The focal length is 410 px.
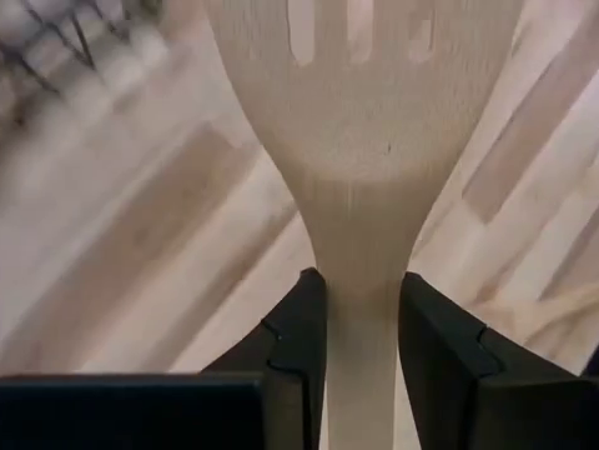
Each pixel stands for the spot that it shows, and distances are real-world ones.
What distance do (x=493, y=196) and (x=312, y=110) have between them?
29.3 centimetres

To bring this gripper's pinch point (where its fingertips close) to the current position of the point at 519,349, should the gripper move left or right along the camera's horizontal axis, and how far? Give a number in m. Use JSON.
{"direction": "right", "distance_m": 0.020}

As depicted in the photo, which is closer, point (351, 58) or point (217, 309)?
point (351, 58)

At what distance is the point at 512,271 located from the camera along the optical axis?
1.115 ft

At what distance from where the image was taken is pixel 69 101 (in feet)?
0.796

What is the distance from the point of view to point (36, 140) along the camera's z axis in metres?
0.239

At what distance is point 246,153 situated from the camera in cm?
27.3

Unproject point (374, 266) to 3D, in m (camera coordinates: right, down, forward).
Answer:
(0.019, 0.010, 0.099)

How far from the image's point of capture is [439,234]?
31.8 cm

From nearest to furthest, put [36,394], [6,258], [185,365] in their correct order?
1. [36,394]
2. [6,258]
3. [185,365]

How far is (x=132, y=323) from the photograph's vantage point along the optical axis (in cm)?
25.8

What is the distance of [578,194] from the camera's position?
358mm

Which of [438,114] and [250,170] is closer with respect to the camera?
[438,114]

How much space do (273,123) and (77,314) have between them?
21.9 centimetres

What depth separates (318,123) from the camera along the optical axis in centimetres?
8.6

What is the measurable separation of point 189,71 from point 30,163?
10.6 cm

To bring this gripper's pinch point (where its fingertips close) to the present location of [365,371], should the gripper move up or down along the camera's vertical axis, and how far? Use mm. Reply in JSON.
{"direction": "down", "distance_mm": 22}

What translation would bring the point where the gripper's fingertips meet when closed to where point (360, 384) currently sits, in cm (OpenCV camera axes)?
(0.1, 2.6, 0.7)

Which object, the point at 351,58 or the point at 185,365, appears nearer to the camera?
the point at 351,58

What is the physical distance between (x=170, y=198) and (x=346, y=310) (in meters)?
0.186

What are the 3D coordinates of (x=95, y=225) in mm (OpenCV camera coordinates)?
(-122, 0, 249)

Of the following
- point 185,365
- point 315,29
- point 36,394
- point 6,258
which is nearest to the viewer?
point 36,394

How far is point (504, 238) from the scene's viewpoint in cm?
33.6

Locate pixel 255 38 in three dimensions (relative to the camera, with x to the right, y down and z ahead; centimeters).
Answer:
(-0.9, -3.8, 8.2)

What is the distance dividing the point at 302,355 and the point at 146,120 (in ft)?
0.750

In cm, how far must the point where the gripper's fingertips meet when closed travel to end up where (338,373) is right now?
2.4

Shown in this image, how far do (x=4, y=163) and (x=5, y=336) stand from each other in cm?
9.8
